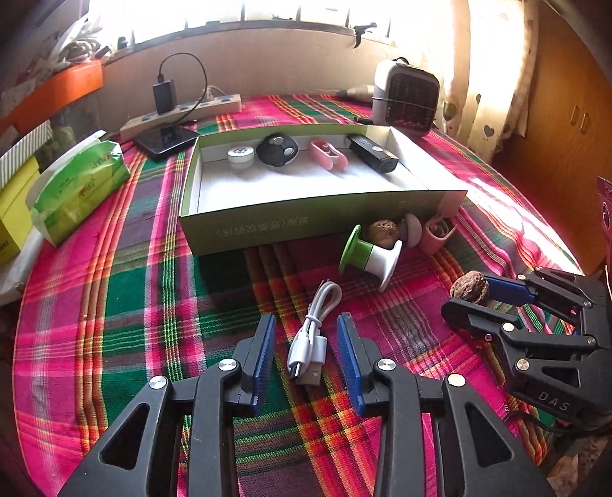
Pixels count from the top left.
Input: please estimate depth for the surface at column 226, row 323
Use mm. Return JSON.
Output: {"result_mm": 127}
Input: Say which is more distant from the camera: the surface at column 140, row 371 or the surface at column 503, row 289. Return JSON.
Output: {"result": "surface at column 503, row 289"}
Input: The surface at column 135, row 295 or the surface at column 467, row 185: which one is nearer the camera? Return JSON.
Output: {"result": "surface at column 135, row 295"}
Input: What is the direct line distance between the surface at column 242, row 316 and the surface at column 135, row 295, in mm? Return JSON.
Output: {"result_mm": 81}
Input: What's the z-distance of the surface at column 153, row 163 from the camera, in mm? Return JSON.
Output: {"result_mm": 241}
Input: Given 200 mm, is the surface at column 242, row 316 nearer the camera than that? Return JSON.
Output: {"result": true}
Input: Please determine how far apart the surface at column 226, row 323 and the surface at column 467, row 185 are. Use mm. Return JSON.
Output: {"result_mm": 335}
